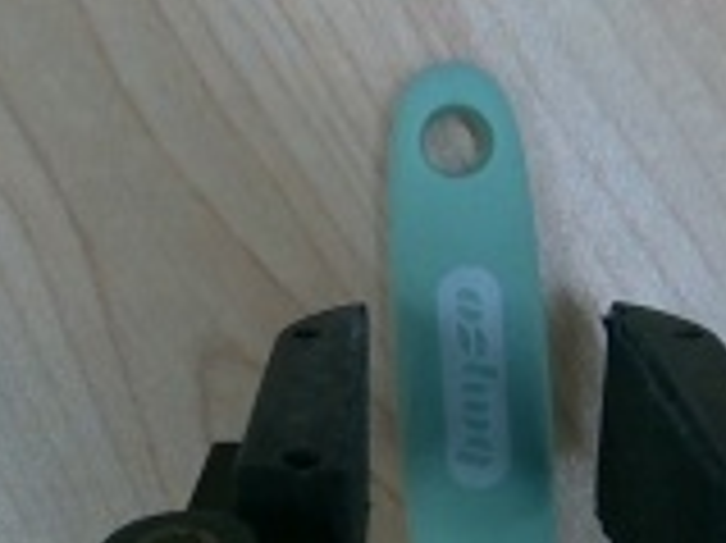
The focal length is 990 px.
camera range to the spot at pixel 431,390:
113 mm
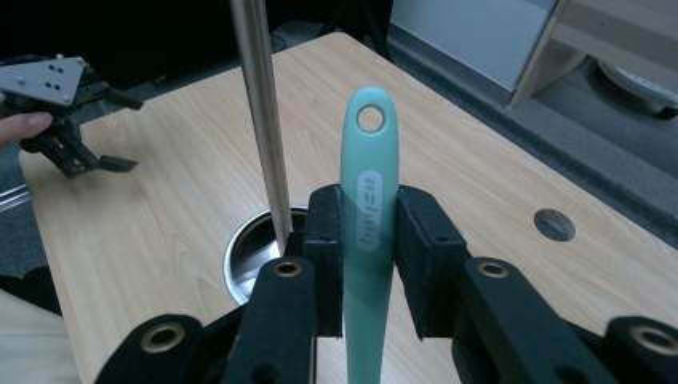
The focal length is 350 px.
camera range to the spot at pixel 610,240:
416 mm
